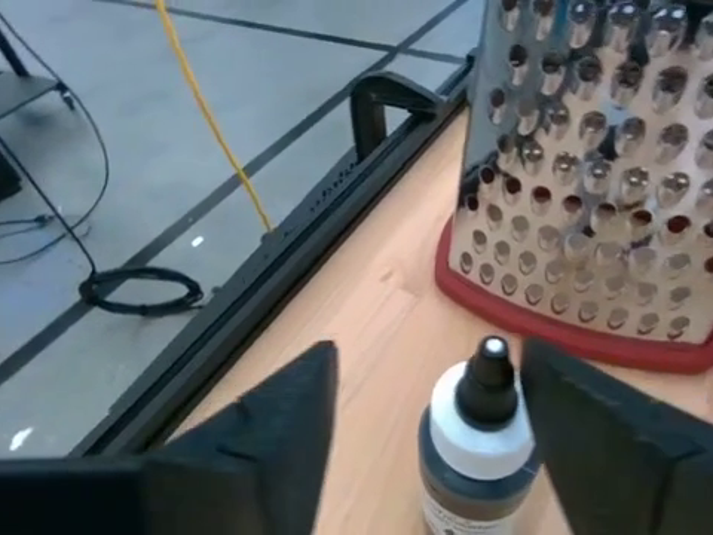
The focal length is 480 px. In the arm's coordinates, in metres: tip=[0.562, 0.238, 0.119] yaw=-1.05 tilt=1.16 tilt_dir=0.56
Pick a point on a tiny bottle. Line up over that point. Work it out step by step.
Tiny bottle: pixel (480, 436)
Going straight down, the gripper lands at: (427, 404)
Error right in the image ≈ 0.013 m
Error up in the image ≈ -0.010 m
Image right, in the arm's axes = (cos(yaw), sin(yaw)) = (cos(-1.05), sin(-1.05)) = (0.498, -0.867)
Image up, in the arm's axes = (-sin(yaw), cos(yaw)) = (0.867, 0.498)
Move = error right · image right + error up · image up = 0.013 · (0.498, -0.867) + (-0.010) · (0.867, 0.498) = (-0.002, -0.016) m
New position = tip + move = (0.562, 0.238) + (-0.002, -0.016) = (0.560, 0.222) m
Distance to move = √((-0.002)² + (-0.016)²) = 0.016 m
Lined up to begin with (within 0.02 m)? 0.016 < 0.02, so yes
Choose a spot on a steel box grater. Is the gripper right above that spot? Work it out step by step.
Steel box grater: pixel (615, 165)
Going straight down, the gripper lands at: (427, 404)
Error right in the image ≈ 0.074 m
Error up in the image ≈ 0.088 m
Image right, in the arm's axes = (cos(yaw), sin(yaw)) = (cos(-1.05), sin(-1.05)) = (0.498, -0.867)
Image up, in the arm's axes = (-sin(yaw), cos(yaw)) = (0.867, 0.498)
Move = error right · image right + error up · image up = 0.074 · (0.498, -0.867) + 0.088 · (0.867, 0.498) = (0.113, -0.020) m
New position = tip + move = (0.562, 0.238) + (0.113, -0.020) = (0.675, 0.218) m
Distance to move = √(0.113² + (-0.020)²) = 0.115 m
Lined up (within 0.02 m)? 0.115 ≥ 0.02, so no
